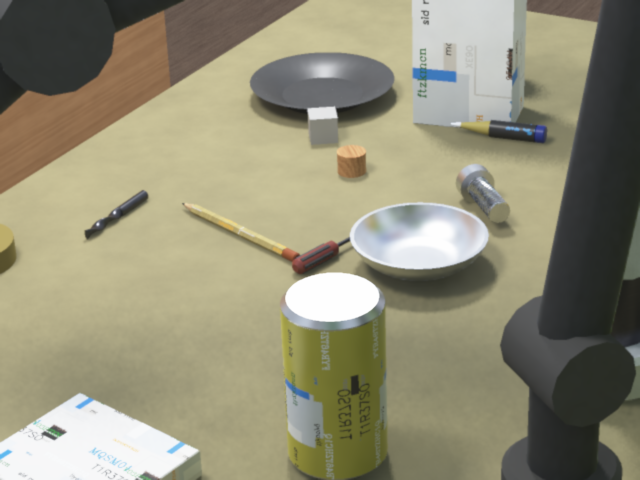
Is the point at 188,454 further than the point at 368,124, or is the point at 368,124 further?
the point at 368,124

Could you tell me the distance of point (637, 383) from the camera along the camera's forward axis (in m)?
1.074

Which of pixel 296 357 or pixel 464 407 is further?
pixel 464 407

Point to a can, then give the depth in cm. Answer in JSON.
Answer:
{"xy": [335, 376], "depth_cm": 97.3}

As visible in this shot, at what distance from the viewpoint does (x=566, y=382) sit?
2.950 feet

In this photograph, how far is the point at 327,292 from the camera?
989mm

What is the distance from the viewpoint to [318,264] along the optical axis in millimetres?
1261

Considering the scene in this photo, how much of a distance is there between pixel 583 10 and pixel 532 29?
98.92 inches

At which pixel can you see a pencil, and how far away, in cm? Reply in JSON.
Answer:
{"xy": [242, 232], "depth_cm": 130.5}

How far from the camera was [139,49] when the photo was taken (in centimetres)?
200.1

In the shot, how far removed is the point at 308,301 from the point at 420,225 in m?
0.330

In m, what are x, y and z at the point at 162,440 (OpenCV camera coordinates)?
(-0.103, 0.131, 1.028)

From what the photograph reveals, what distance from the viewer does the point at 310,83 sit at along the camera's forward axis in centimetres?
158.2

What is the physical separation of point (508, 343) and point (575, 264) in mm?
78

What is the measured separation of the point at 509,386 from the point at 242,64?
0.646 m

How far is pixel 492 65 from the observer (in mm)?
1446

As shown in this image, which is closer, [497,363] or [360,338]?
[360,338]

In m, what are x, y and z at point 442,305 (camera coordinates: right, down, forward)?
(0.094, 0.050, 1.205)

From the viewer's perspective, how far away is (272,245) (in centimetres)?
128.2
